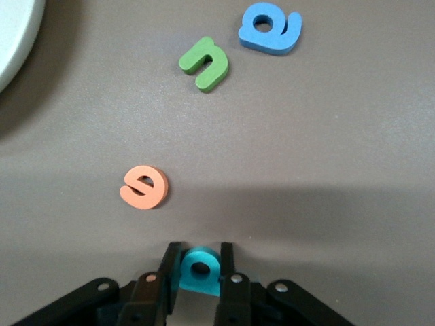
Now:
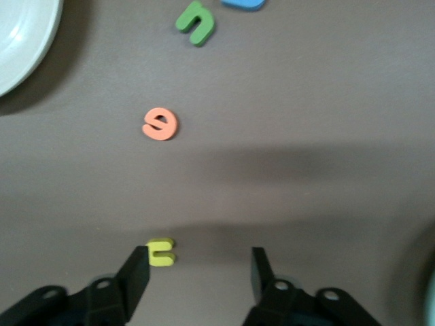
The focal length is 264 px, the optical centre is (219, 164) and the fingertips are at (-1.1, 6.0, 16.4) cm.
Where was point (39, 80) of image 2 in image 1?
out of view
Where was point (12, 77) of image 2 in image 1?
out of view
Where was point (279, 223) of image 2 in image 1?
out of view
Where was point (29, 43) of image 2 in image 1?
out of view
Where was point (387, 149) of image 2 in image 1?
out of view
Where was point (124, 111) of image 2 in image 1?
[99, 165]
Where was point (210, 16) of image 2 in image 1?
[224, 57]
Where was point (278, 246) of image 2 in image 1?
out of view
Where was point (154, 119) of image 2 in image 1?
[137, 181]
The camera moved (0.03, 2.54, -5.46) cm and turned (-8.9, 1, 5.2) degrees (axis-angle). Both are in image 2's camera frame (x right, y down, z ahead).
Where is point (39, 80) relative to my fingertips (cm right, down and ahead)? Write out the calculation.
Same point in image 1: out of view, so can't triangulate
Depth ≈ 21.1 cm
Right of the camera ≈ -14.6 cm
Down from the camera ≈ -6.8 cm
Offset = (right, down, depth) - fingertips = (-14.6, -6.8, 21.1) - (-1.1, 6.0, 16.4) = (-13.5, -12.8, 4.7) cm
Between the fingers? no
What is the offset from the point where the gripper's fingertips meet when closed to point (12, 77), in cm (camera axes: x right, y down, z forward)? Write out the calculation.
Same point in image 1: out of view, so can't triangulate
Depth ≈ 19.2 cm
Right of the camera ≈ -15.2 cm
Down from the camera ≈ -6.4 cm
Offset = (right, down, depth) - fingertips = (-15.2, -6.4, 19.2) - (-1.1, 6.0, 16.4) = (-14.1, -12.4, 2.8) cm
Between the fingers? no
